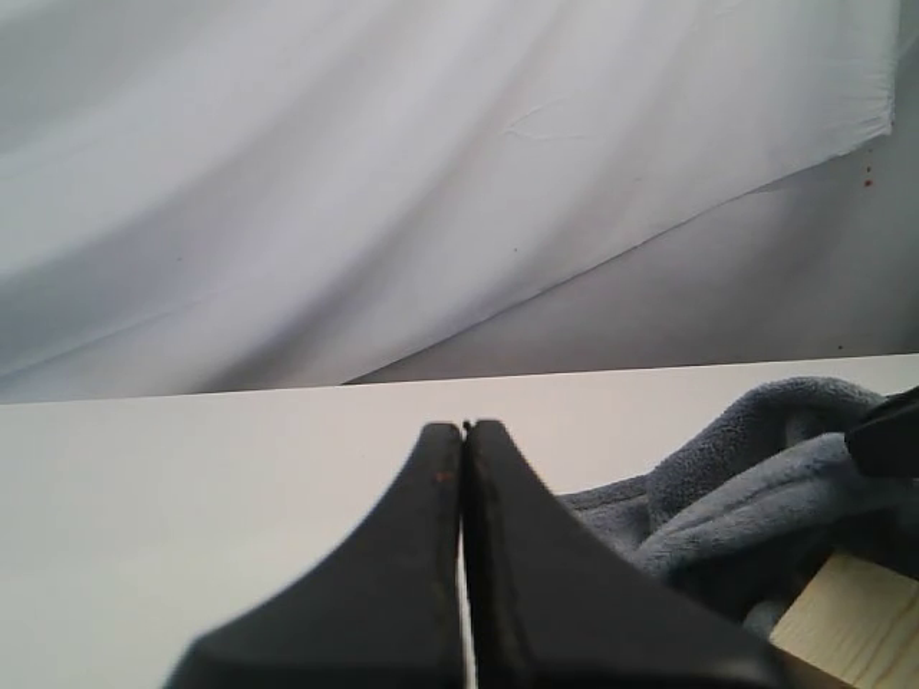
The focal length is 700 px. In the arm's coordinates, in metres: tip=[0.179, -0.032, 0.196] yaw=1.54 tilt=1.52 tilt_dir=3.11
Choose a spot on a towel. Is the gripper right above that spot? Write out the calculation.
Towel: at (735, 520)
Where the gripper would land: below the picture
Offset right in the picture: about 0.091 m
Offset up in the picture: about 0.094 m
Picture right, in the arm's axes = (cos(yaw), sin(yaw)) = (cos(1.54), sin(1.54)) = (0.031, 1.000)
Picture up, in the arm's axes = (-sin(yaw), cos(yaw)) = (-1.000, 0.031)
Move = offset right * picture right + offset up * picture up = 0.091 * (0.031, 1.000) + 0.094 * (-1.000, 0.031) = (-0.091, 0.094) m
Goal = tip + move = (0.179, -0.032) + (-0.091, 0.094) = (0.088, 0.062) m
Distance to move = sqrt((-0.091)^2 + 0.094^2) = 0.131 m
Lined up (within 0.02 m)? 0.131 >= 0.02, so no
